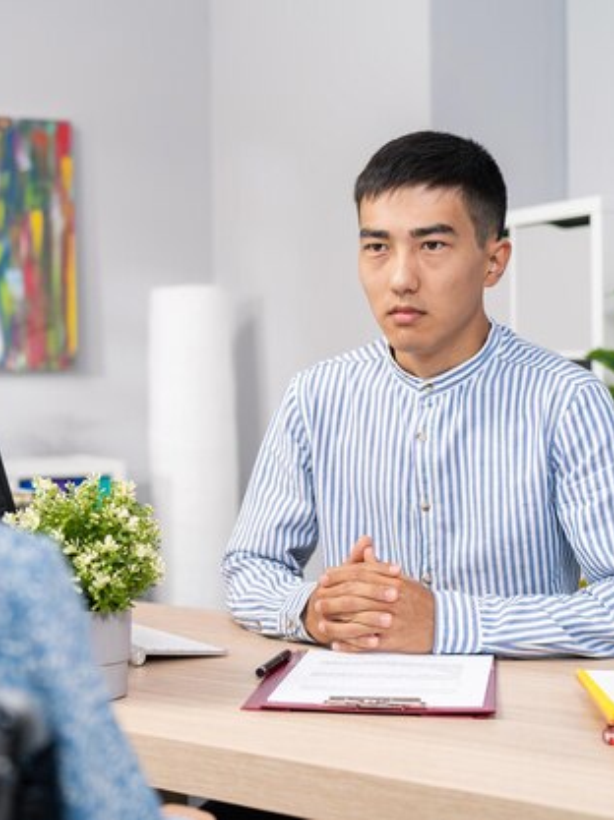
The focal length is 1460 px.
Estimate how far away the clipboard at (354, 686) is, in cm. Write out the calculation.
Endpoints: (262, 679), (497, 687)
Physical size ≈ 25.9 cm
Size in pixels = √((497 - 262)² + (687 - 679)²) = 235 px
Depth = focal length × physical size / size in pixels = 1460 × 25.9 / 235 = 160.9 cm
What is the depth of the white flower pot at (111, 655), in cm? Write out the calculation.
Endpoints: (110, 613), (112, 699)
Physical size ≈ 10.2 cm
Size in pixels = √((112 - 110)² + (699 - 613)²) = 86 px
Depth = focal length × physical size / size in pixels = 1460 × 10.2 / 86 = 173.2 cm
